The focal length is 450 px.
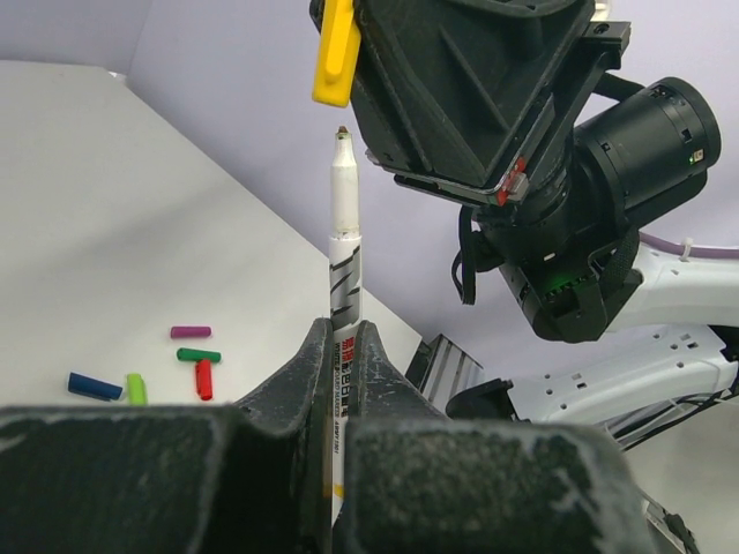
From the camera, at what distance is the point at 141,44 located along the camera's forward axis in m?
0.768

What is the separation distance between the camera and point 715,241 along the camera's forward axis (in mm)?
572

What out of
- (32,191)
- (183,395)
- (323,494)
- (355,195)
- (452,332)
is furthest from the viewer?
(452,332)

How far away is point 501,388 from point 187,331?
0.322 m

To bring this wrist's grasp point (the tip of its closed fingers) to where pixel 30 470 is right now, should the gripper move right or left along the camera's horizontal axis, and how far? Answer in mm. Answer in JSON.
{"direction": "left", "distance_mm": 25}

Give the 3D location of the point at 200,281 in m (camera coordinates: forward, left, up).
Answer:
(0.536, 0.200, -0.001)

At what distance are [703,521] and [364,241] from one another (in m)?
0.757

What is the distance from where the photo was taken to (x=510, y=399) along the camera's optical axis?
0.438m

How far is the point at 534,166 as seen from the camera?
181 mm

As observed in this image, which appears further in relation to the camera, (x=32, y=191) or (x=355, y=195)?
(x=32, y=191)

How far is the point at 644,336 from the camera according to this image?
1.402 ft

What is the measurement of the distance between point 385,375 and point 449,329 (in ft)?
2.245

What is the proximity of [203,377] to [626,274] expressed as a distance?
370 mm

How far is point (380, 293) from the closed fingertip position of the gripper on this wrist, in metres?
0.629

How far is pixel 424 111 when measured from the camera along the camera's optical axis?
14.9 centimetres

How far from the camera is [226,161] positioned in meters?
0.783

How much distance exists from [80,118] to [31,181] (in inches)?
6.99

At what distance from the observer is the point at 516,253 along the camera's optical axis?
27.3 centimetres

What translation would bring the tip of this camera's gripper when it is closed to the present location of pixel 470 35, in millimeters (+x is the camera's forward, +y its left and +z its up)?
(8, -34, 105)

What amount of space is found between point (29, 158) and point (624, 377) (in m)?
0.670

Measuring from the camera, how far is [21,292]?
1.296ft

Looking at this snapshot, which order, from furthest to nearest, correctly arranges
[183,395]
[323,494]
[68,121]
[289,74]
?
[289,74]
[68,121]
[183,395]
[323,494]

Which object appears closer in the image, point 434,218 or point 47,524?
point 47,524

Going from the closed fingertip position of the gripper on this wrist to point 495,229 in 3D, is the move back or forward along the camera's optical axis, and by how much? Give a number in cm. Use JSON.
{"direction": "forward", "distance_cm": 11.0}

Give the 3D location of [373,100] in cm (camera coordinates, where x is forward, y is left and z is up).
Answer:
(15.7, -0.2, 6.3)

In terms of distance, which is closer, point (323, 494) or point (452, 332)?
point (323, 494)

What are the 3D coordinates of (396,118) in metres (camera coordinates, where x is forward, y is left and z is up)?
(0.159, -0.010, 0.057)
